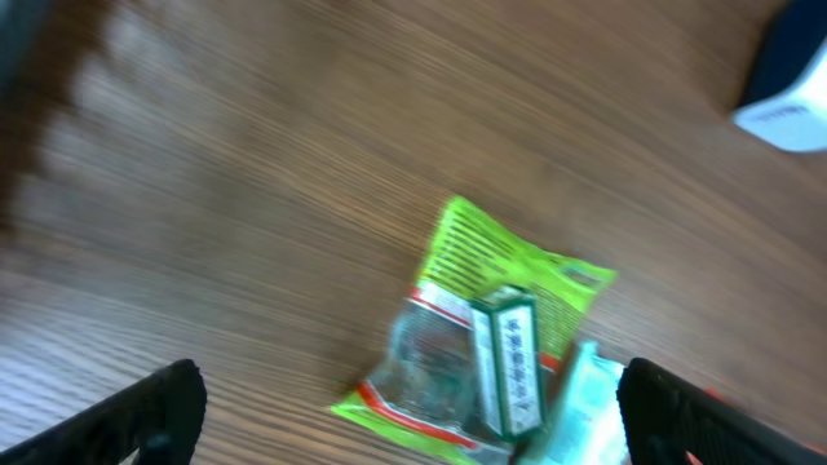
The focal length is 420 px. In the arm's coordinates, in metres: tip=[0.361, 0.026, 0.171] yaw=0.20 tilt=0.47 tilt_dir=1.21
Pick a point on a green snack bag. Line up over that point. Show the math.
Green snack bag: at (415, 401)
Going straight down, the gripper lands at: (338, 267)
Error right in the picture ≈ 0.045 m
Error up in the picture ≈ -0.081 m
Picture right, in the arm's axes = (cos(yaw), sin(yaw)) = (cos(0.20), sin(0.20)) = (0.980, 0.199)
Picture up, in the arm's axes = (-sin(yaw), cos(yaw)) = (-0.199, 0.980)
Move = error right · picture right + error up · picture up = 0.045 · (0.980, 0.199) + (-0.081) · (-0.199, 0.980) = (0.060, -0.070) m
New position = tip + move = (0.361, 0.026) + (0.060, -0.070) = (0.421, -0.044) m
Distance to move = √(0.060² + (-0.070)²) = 0.092 m
Already lined up (within 0.02 m)? 0.092 ≥ 0.02, so no
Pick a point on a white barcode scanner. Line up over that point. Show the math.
White barcode scanner: at (779, 114)
Going straight down, the gripper lands at: (338, 267)
Error right in the picture ≈ 0.329 m
Error up in the picture ≈ 0.115 m
Picture right, in the arm's axes = (cos(yaw), sin(yaw)) = (cos(0.20), sin(0.20)) = (0.980, 0.199)
Picture up, in the arm's axes = (-sin(yaw), cos(yaw)) = (-0.199, 0.980)
Move = error right · picture right + error up · picture up = 0.329 · (0.980, 0.199) + 0.115 · (-0.199, 0.980) = (0.300, 0.178) m
New position = tip + move = (0.361, 0.026) + (0.300, 0.178) = (0.661, 0.204) m
Distance to move = √(0.300² + 0.178²) = 0.349 m
Already lined up (within 0.02 m)? 0.349 ≥ 0.02, so no
